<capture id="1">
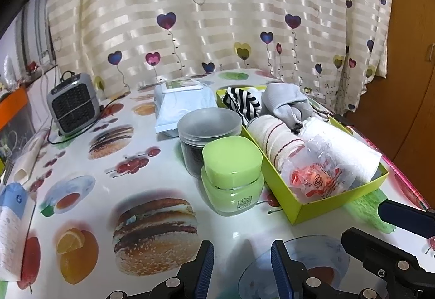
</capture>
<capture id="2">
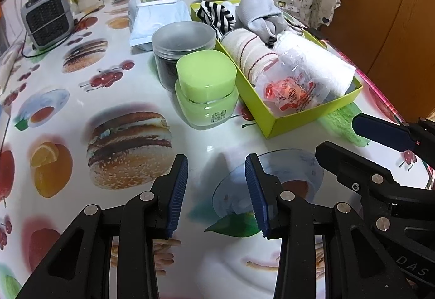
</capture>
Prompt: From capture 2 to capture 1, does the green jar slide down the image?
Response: yes

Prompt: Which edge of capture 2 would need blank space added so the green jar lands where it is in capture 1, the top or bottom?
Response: top

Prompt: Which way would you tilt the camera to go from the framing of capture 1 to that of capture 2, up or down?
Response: down

